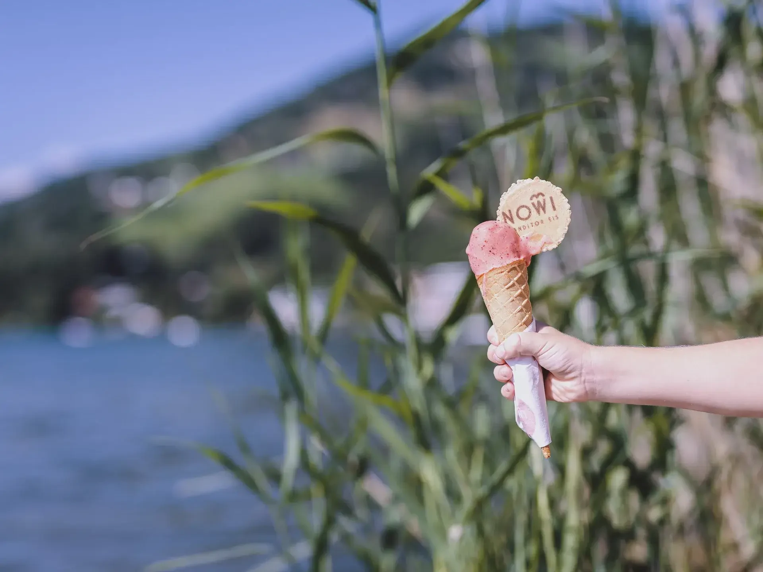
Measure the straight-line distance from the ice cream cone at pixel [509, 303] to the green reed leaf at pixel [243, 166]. 0.285m
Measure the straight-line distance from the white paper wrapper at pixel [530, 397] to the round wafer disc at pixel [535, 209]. 0.145m
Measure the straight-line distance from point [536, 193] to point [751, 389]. 0.213m
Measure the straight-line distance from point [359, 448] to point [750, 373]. 0.568m
